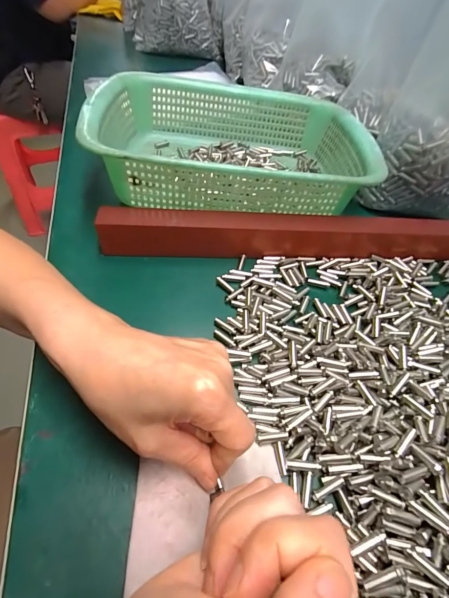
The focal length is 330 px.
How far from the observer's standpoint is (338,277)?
1.025 ft

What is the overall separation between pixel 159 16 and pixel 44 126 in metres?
0.63

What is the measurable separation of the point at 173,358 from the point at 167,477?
0.255 ft

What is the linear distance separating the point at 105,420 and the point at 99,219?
179mm

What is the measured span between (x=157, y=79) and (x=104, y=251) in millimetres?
255

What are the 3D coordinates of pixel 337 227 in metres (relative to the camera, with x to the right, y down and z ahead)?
(0.110, -0.069, 0.307)

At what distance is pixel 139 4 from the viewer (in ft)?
2.39

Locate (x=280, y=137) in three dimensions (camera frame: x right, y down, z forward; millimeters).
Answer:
(81, -231, 455)

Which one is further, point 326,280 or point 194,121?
point 194,121

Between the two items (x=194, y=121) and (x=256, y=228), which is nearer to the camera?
(x=256, y=228)

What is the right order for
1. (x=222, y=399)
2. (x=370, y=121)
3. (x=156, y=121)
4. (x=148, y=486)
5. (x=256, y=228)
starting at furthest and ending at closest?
(x=156, y=121) → (x=370, y=121) → (x=256, y=228) → (x=148, y=486) → (x=222, y=399)

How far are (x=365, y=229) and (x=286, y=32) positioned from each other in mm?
445

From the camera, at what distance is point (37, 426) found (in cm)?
21.2

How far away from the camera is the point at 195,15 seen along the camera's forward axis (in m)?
0.64

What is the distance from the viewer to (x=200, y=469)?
0.612 feet

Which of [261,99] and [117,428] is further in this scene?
[261,99]

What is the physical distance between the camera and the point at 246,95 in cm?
42.3

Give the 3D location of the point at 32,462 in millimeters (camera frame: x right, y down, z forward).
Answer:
(-112, 96, 199)

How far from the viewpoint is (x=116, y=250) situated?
30.7 cm

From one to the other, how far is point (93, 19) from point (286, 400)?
42.17 inches

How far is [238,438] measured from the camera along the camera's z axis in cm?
16.9

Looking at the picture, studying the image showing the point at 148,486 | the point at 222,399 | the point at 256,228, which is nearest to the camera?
the point at 222,399

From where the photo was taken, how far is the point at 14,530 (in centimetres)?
17.9
